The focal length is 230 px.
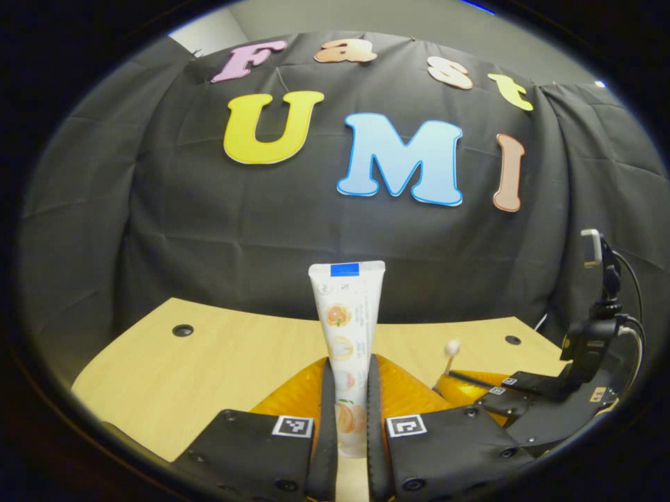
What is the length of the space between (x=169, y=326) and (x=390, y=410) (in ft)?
2.051

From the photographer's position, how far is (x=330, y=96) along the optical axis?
597 millimetres

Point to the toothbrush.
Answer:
(451,347)

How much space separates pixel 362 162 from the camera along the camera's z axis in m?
0.647

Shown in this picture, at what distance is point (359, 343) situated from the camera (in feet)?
0.314

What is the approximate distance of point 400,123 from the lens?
0.616 meters

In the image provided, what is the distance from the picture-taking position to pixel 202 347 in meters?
0.404

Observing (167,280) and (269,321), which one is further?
(167,280)

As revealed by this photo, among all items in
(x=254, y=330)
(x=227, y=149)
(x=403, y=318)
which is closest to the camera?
(x=254, y=330)

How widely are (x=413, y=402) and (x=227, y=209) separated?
2.494 feet

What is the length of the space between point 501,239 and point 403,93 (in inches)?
28.61

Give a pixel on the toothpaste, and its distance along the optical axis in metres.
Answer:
(345,335), 0.096 metres

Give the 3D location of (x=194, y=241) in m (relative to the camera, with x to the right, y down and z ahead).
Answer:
(-0.513, -0.042, 0.699)

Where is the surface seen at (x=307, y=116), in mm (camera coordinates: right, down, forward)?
(-101, -509, 619)

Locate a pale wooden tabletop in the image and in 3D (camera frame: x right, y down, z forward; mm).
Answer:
[218,363], at (-248, 262, 365)

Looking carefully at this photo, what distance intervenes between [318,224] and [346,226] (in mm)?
87

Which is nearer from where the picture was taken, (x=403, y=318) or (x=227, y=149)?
(x=227, y=149)

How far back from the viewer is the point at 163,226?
68.1 centimetres

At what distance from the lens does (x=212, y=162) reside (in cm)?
63.9

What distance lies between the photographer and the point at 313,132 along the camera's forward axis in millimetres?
629
